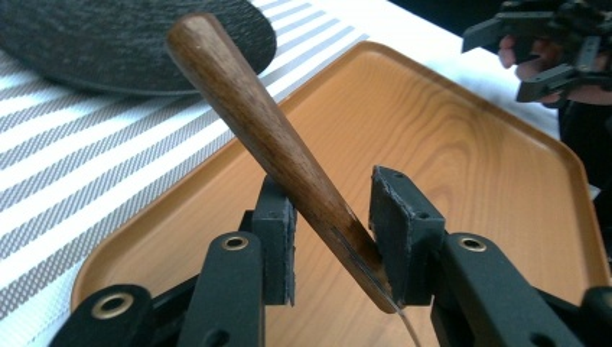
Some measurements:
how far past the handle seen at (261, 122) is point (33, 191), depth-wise Around 3.3 inches, I think.
